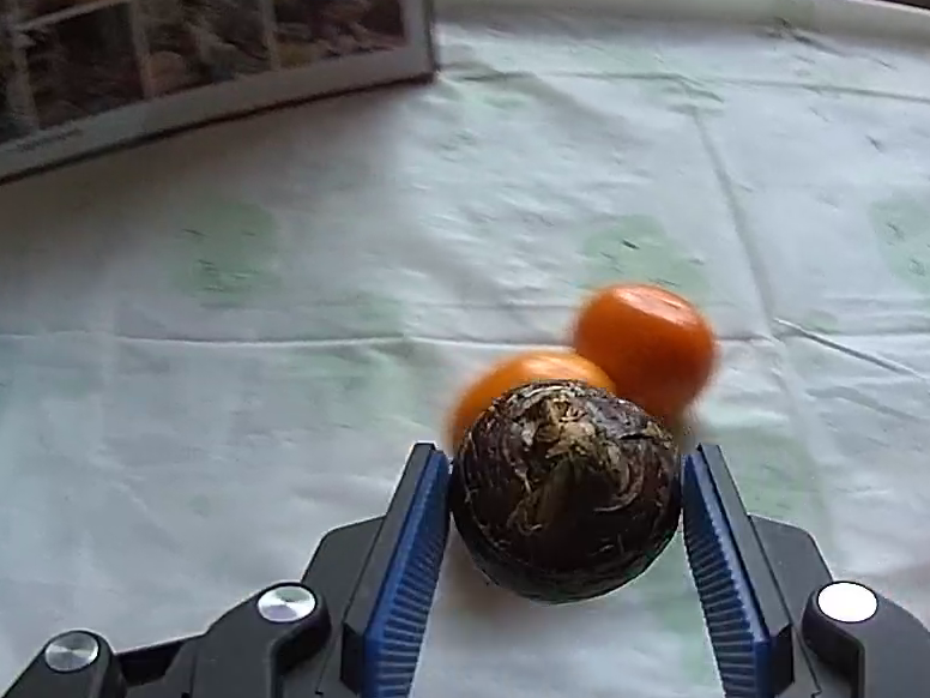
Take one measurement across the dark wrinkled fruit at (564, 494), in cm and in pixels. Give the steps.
Physical size ~ 3.7 cm
Edges: (564, 380), (564, 601)
Apparent size = 601 - 380 = 221 px
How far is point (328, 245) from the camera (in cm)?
26.1
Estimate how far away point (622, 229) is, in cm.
27.4
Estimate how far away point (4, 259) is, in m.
0.247
